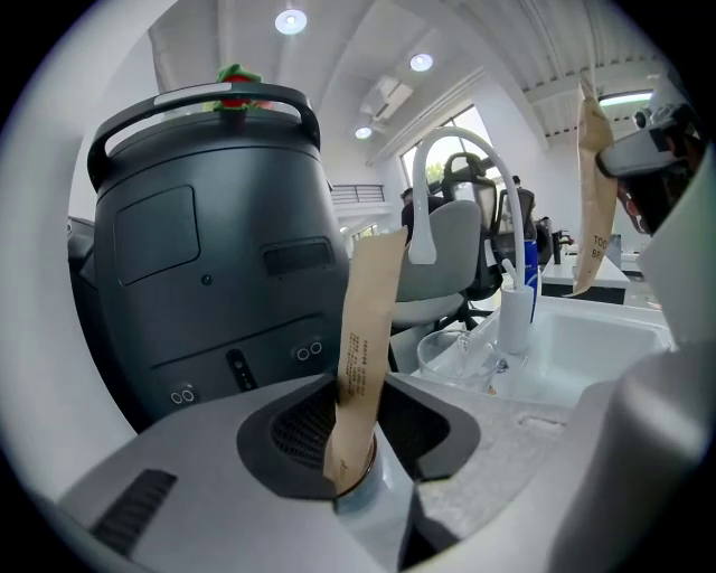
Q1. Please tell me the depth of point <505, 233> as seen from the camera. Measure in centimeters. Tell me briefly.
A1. From the viewpoint of this photo, point <505, 233> is 100.8 cm away.

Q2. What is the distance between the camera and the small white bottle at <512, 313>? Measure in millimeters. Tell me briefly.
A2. The depth of the small white bottle at <512, 313> is 216 mm.

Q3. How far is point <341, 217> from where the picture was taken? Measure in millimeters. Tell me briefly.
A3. The range from the camera to point <341, 217> is 6017 mm.

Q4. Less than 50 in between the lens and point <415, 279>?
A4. yes

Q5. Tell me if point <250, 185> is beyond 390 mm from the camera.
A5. no

